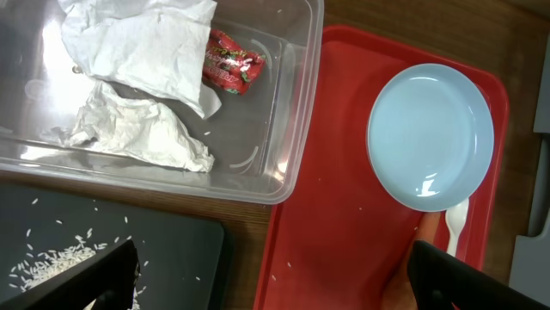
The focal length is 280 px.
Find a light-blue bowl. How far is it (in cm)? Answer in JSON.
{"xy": [430, 133], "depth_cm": 36.6}
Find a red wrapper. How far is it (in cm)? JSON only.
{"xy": [234, 65], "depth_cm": 29.6}
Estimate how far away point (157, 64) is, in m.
0.26
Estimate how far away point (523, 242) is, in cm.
39.2
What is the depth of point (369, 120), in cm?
33.9
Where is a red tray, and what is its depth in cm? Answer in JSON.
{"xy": [342, 227], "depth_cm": 34.5}
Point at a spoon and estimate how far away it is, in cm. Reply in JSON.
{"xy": [457, 213], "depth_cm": 36.8}
